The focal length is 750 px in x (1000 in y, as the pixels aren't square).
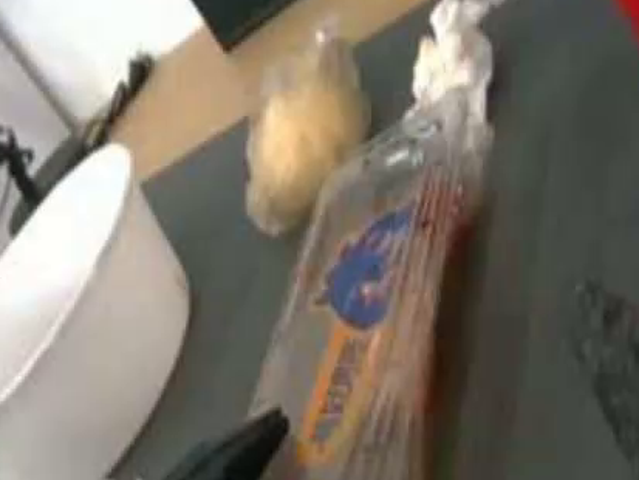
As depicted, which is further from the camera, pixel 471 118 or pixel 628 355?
pixel 471 118

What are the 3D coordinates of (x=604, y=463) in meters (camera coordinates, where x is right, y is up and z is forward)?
(0.102, -0.062, 0.293)

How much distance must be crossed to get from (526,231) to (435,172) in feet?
0.18

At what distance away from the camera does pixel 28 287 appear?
0.66 m

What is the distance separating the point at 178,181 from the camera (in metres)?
0.71

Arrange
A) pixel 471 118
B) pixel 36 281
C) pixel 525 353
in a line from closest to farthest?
pixel 525 353
pixel 471 118
pixel 36 281

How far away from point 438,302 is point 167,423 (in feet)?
0.68

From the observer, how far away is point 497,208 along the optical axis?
402 millimetres

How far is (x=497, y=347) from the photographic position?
352 mm

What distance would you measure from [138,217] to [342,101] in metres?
0.15

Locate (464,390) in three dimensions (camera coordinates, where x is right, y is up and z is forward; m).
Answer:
(0.063, -0.051, 0.349)

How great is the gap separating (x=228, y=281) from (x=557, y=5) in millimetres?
246

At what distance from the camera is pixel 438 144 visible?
0.43 meters

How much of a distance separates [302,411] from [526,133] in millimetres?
162

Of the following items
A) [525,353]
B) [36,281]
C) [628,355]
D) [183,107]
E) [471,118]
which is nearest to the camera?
[628,355]

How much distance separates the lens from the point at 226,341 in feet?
1.63

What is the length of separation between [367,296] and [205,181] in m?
0.31

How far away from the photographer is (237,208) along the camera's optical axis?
597 millimetres

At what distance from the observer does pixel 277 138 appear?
500 mm

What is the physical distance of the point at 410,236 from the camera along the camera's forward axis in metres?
0.39

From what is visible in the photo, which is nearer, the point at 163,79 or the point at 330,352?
the point at 330,352

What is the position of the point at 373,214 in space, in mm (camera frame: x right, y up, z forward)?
(27, 10, 421)
